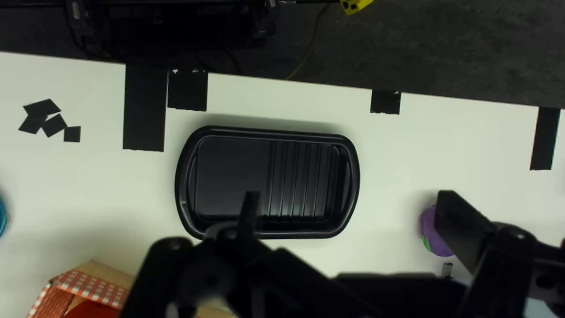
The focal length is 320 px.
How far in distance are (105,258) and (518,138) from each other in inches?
26.78

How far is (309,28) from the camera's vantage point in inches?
47.66

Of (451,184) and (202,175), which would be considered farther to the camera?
(451,184)

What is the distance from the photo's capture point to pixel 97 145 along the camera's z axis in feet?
1.33

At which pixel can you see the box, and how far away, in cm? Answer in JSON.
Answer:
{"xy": [95, 284], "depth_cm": 36.0}

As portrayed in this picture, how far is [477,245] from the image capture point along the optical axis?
0.12 meters

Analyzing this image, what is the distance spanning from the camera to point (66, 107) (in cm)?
39.0

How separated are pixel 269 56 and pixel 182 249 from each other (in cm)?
115.2

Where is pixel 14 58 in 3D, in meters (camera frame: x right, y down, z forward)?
(-0.306, -0.116, 0.369)

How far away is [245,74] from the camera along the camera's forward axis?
1171mm

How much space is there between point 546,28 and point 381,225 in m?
1.58

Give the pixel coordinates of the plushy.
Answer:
[435, 236]

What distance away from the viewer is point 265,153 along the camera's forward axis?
0.46m

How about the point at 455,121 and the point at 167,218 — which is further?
the point at 455,121

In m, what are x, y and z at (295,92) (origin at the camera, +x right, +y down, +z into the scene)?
(0.016, -0.096, 0.458)

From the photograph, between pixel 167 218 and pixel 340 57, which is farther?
pixel 340 57

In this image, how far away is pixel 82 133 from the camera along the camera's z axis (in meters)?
0.40

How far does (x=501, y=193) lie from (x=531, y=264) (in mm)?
577

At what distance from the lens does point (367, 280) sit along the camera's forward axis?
96mm
